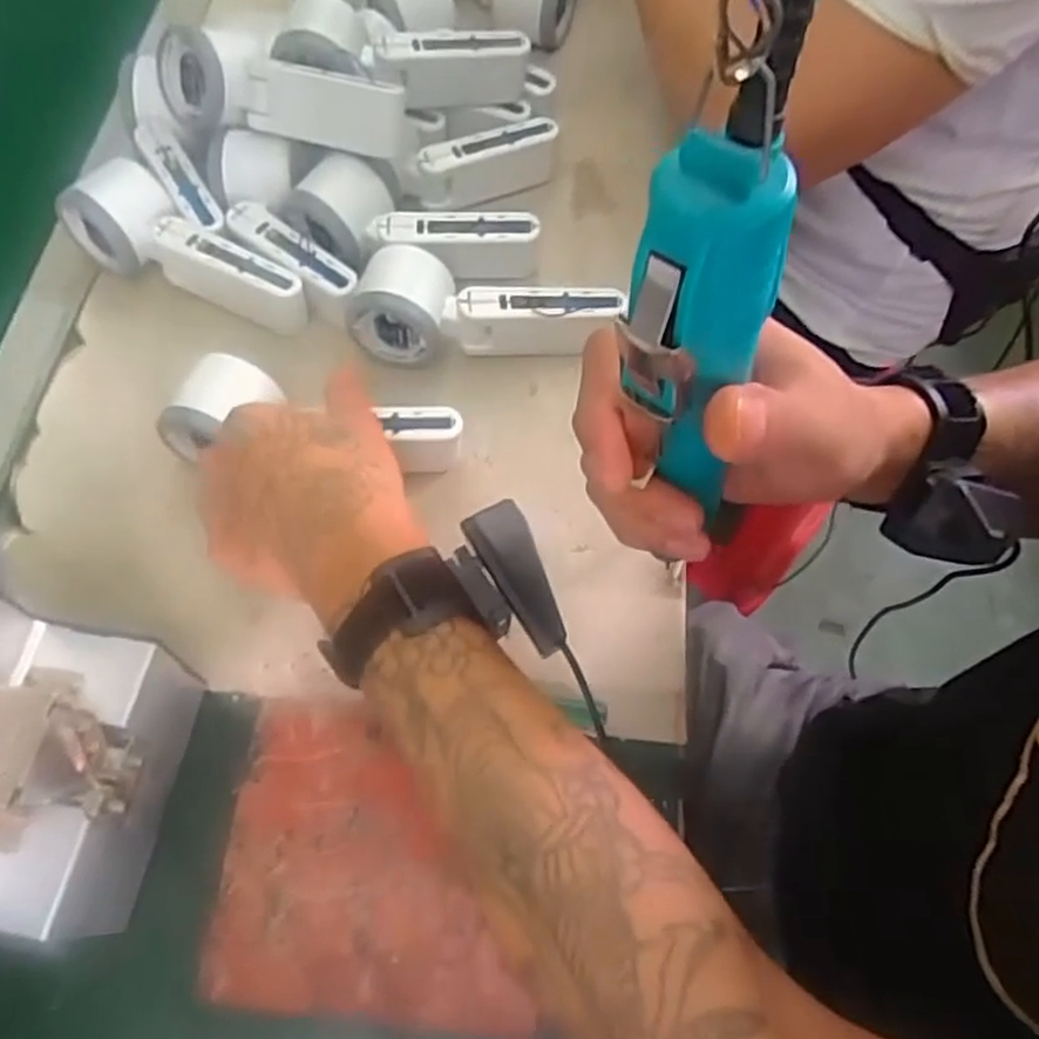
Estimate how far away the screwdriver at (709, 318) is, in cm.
22.1
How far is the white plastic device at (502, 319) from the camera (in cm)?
49.1
